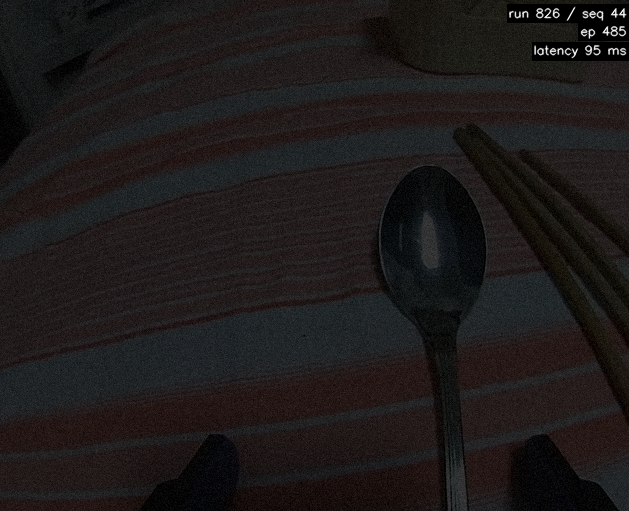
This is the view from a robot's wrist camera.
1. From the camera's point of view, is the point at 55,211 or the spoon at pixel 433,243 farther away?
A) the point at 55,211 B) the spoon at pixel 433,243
A) the point at 55,211
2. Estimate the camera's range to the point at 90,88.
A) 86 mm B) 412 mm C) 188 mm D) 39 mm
B) 412 mm
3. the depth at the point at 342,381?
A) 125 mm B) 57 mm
A) 125 mm
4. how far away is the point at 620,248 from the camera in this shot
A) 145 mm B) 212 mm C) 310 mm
A) 145 mm
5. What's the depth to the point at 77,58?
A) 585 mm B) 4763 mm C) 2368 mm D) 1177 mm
A) 585 mm
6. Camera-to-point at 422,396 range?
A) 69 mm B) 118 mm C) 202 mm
B) 118 mm
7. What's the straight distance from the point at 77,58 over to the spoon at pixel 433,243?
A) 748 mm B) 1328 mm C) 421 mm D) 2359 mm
A) 748 mm
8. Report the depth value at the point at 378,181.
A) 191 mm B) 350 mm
A) 191 mm
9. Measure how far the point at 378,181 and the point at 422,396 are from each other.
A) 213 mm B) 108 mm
B) 108 mm
